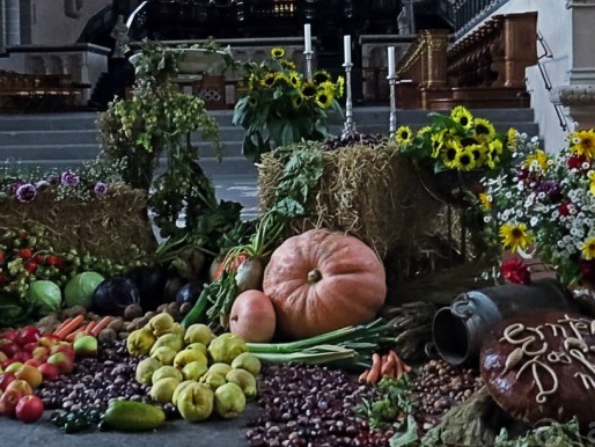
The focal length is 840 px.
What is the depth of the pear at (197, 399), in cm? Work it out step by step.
Opposite edges: (194, 381), (194, 422)
Actual size ≈ 13.8 cm
Apparent size = 422 - 381 = 41 px
Depth = focal length * actual size / apparent size = 840 * 13.8 / 41 = 282.7 cm
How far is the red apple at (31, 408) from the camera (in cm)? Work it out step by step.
Opposite edges: (14, 409), (44, 409)
Actual size ≈ 10.0 cm
Apparent size = 44 - 14 = 30 px
Depth = focal length * actual size / apparent size = 840 * 10.0 / 30 = 280.0 cm
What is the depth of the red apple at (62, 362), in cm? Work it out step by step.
Opposite edges: (50, 355), (71, 370)
Actual size ≈ 10.2 cm
Apparent size = sqrt((71 - 50)^2 + (370 - 355)^2) = 26 px
Depth = focal length * actual size / apparent size = 840 * 10.2 / 26 = 329.5 cm
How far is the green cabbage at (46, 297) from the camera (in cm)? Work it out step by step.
Opposite edges: (27, 295), (62, 295)
Actual size ≈ 17.0 cm
Apparent size = 62 - 27 = 35 px
Depth = focal length * actual size / apparent size = 840 * 17.0 / 35 = 408.0 cm
